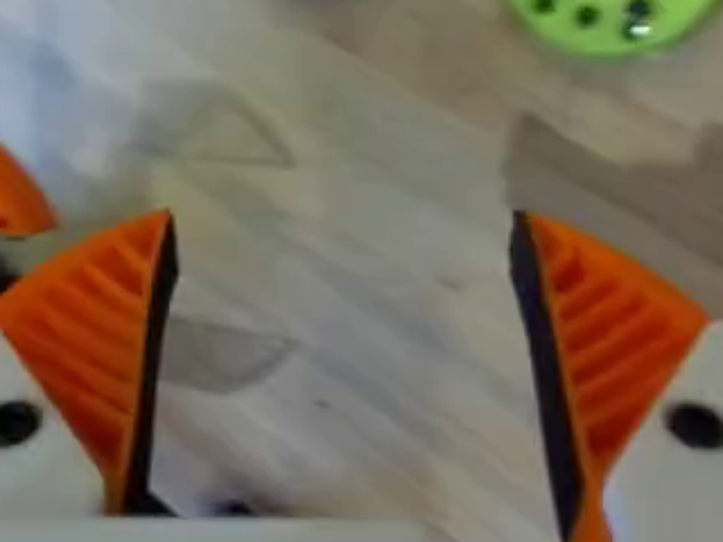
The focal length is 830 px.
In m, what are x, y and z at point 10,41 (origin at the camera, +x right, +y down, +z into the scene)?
(-0.219, -0.143, 0.501)

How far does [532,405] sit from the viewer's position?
1.340ft

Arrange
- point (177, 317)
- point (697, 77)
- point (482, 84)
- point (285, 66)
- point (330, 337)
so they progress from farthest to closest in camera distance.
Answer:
1. point (177, 317)
2. point (330, 337)
3. point (285, 66)
4. point (482, 84)
5. point (697, 77)

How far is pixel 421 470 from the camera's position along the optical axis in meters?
0.45

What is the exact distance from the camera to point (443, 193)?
1.310 feet

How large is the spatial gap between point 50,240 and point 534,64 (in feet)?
1.08

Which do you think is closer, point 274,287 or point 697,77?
point 697,77

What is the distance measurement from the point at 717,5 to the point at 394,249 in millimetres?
183

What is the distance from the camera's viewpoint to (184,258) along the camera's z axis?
18.94 inches

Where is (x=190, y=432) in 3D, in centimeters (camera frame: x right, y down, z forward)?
(-10.5, 9.8, 51.3)

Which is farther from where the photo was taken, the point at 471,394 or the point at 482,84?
the point at 471,394

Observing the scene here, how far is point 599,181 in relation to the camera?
0.36 meters

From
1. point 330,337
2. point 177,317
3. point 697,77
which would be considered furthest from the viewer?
point 177,317

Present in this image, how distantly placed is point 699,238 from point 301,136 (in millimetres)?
197

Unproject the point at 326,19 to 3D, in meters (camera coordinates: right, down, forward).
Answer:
(-0.018, -0.126, 0.403)

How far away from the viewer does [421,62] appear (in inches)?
15.22

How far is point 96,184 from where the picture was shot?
1.628 feet

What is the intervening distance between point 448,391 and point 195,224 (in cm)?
17.0

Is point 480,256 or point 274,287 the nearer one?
point 480,256

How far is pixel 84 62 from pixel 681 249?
13.53 inches

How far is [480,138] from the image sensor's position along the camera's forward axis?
384 millimetres

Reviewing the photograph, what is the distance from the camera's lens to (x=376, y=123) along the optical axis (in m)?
0.41

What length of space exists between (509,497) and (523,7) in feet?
0.79
